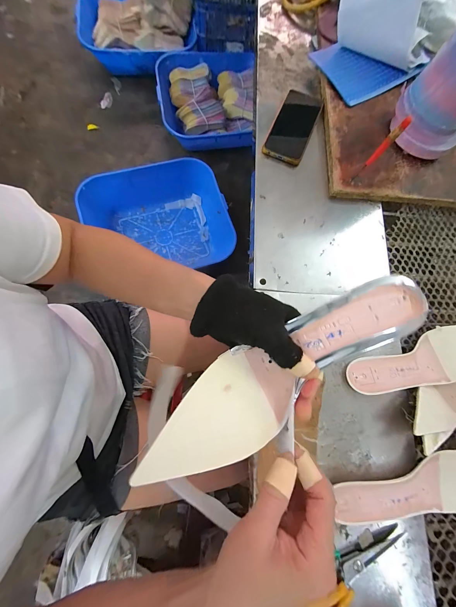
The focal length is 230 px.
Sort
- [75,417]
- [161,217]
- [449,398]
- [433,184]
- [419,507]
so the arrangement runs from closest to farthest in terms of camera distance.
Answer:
[75,417], [419,507], [449,398], [433,184], [161,217]

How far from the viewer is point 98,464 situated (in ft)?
1.20

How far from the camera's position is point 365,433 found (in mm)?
333

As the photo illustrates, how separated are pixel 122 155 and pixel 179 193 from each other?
445 millimetres

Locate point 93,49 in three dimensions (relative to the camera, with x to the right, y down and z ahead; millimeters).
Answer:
(-692, -1307, 1198)

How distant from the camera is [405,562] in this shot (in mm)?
301

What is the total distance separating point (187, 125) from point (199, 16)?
471 mm

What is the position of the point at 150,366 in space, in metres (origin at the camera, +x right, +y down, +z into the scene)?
(-0.152, 0.123, 0.455)

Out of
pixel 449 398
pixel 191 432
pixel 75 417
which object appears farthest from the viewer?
pixel 449 398

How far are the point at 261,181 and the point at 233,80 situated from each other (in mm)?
1254

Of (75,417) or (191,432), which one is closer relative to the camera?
(191,432)

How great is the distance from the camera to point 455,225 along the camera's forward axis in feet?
1.51

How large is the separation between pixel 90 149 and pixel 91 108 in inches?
8.17

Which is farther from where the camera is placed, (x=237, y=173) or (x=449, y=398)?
(x=237, y=173)

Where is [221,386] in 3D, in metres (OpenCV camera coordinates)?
(-0.006, 0.073, 0.203)

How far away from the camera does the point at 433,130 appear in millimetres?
400

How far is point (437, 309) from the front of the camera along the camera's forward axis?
420mm

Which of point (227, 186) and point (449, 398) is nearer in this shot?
point (449, 398)

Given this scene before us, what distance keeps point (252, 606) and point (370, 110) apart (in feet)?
2.25

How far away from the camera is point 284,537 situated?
164 mm

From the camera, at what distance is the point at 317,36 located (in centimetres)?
49.8

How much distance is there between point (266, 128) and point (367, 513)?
0.63 metres

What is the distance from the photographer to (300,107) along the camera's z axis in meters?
0.46
